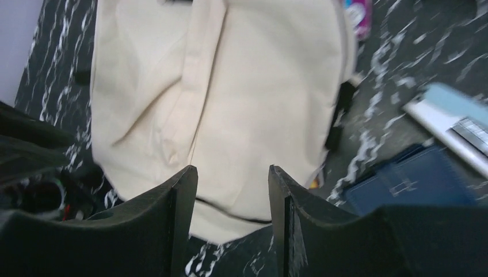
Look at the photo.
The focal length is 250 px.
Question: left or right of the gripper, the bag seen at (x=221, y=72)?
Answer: Hmm, left.

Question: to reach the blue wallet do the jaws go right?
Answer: yep

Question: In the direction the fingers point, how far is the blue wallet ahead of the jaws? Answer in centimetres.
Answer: About 4.9 centimetres.

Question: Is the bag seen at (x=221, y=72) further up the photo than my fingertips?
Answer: Yep.

